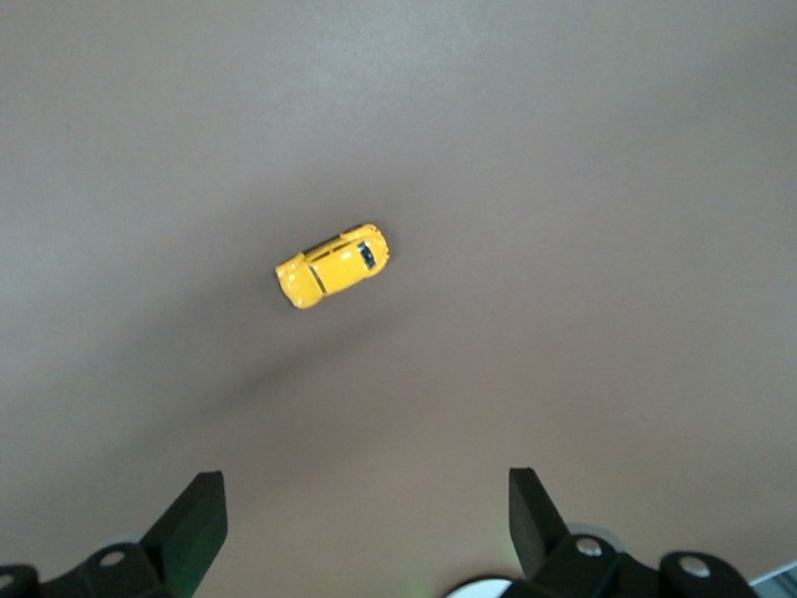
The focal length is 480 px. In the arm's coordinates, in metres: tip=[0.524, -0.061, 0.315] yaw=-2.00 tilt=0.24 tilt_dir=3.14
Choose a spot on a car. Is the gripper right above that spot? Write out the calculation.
Car: pixel (334, 267)
Spot straight below the gripper: (353, 262)
Error right in the image ≈ -0.017 m
Error up in the image ≈ -0.003 m
Image right, in the arm's axes = (cos(yaw), sin(yaw)) = (cos(-2.00), sin(-2.00)) = (-0.416, -0.909)
Image up, in the arm's axes = (-sin(yaw), cos(yaw)) = (0.909, -0.416)
Move = error right * image right + error up * image up = -0.017 * (-0.416, -0.909) + (-0.003) * (0.909, -0.416) = (0.004, 0.017) m
Goal = tip + move = (0.524, -0.061) + (0.004, 0.017) = (0.528, -0.044) m
Distance to move = sqrt(0.004^2 + 0.017^2) = 0.017 m
Lined up (within 0.02 m)? 0.017 < 0.02, so yes
